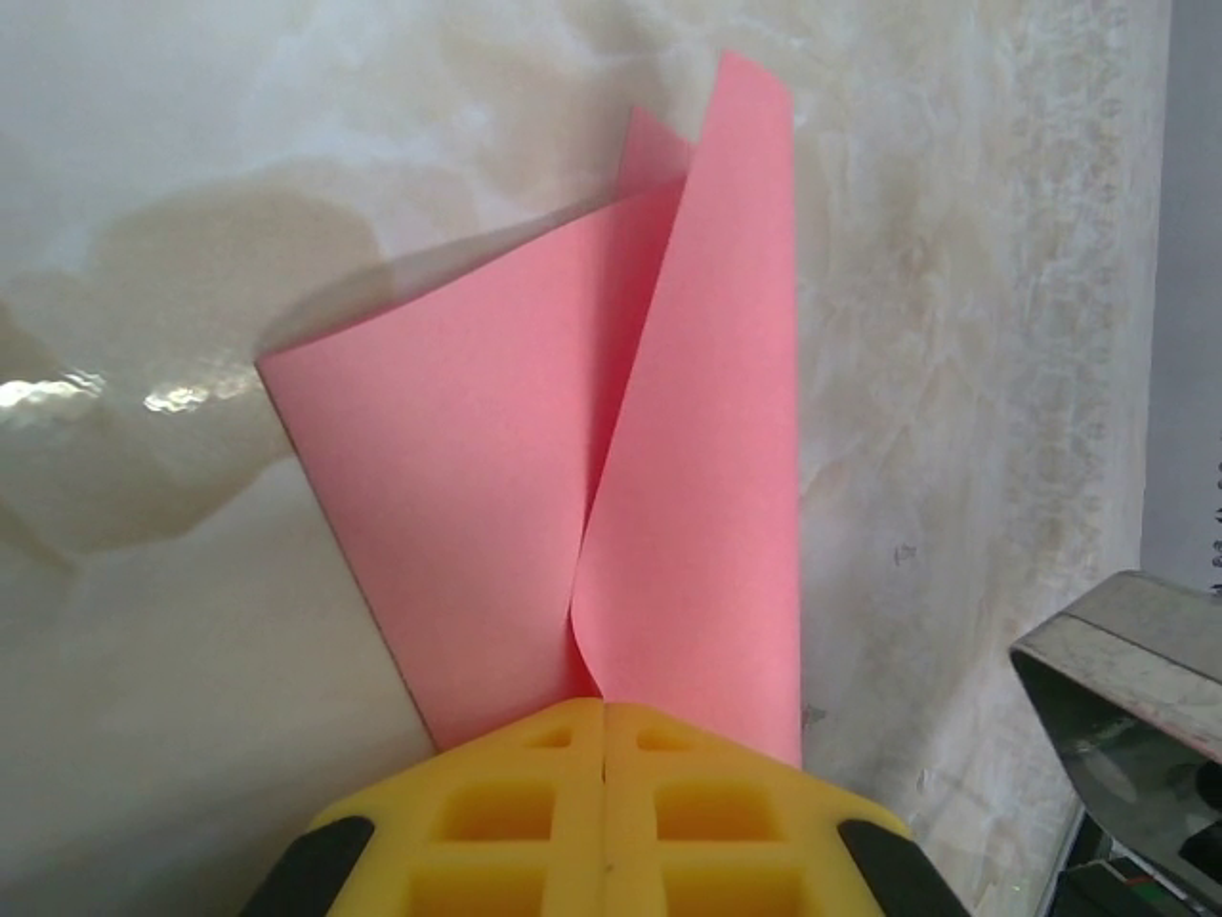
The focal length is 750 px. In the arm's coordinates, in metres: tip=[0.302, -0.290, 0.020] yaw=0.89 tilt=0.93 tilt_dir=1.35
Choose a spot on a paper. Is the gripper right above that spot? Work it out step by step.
Paper: pixel (548, 447)
Where the gripper would land: (567, 725)
Offset right in the image ≈ -0.006 m
Offset up in the image ≈ 0.038 m
Image right, in the arm's axes = (cos(yaw), sin(yaw)) = (cos(0.89), sin(0.89)) = (0.629, 0.777)
Image up, in the arm's axes = (-sin(yaw), cos(yaw)) = (-0.777, 0.629)
Move = offset right × image right + offset up × image up = -0.006 × (0.629, 0.777) + 0.038 × (-0.777, 0.629) = (-0.033, 0.019) m
Goal = tip + move = (0.302, -0.290) + (-0.033, 0.019) = (0.269, -0.271) m
Distance to move = √((-0.033)² + 0.019²) = 0.038 m
Lined up (within 0.02 m)? 0.038 ≥ 0.02, so no
